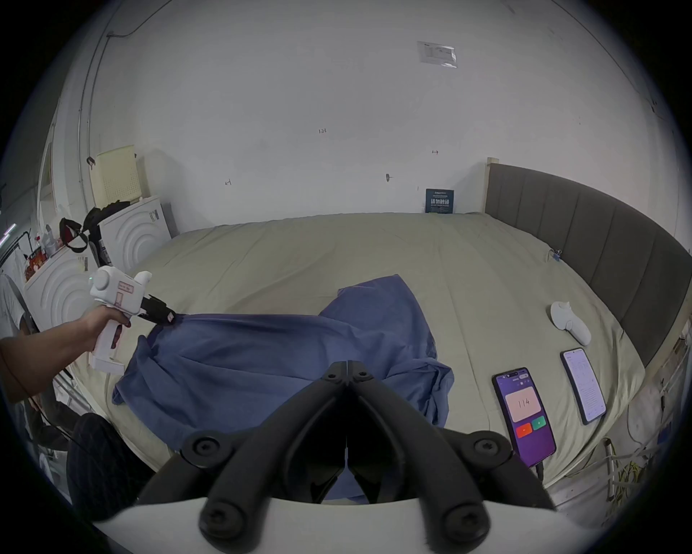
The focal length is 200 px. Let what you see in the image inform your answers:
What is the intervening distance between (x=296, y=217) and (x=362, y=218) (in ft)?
1.446

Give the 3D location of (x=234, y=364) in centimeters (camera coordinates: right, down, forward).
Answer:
(-18.3, 14.3, 28.4)

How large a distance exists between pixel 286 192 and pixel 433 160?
86.2 cm

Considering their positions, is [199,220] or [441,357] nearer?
[441,357]

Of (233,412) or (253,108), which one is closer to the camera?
(233,412)

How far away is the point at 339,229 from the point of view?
2.728 feet

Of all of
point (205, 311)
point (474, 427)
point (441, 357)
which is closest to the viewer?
point (474, 427)

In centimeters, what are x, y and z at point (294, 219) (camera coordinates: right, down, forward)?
(-27.7, -30.7, 104.4)

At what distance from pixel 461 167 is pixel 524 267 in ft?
2.576

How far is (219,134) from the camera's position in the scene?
0.912 m

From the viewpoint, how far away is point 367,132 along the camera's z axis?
90.8 centimetres

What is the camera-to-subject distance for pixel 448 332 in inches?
13.22

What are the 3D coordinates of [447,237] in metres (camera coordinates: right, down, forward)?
(0.369, -0.147, 0.682)

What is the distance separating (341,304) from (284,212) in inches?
38.19

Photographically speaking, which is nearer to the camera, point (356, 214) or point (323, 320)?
point (323, 320)

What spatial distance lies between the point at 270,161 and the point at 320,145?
12.09 inches

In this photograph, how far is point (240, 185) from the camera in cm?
109.3

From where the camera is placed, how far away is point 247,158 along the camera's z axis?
39.57 inches

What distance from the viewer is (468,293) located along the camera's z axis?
1.352 feet

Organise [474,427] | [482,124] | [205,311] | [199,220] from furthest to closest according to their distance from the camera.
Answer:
[199,220]
[482,124]
[205,311]
[474,427]

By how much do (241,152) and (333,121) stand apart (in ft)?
1.900

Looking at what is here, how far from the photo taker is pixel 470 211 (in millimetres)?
1072

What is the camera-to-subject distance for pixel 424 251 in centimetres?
60.0
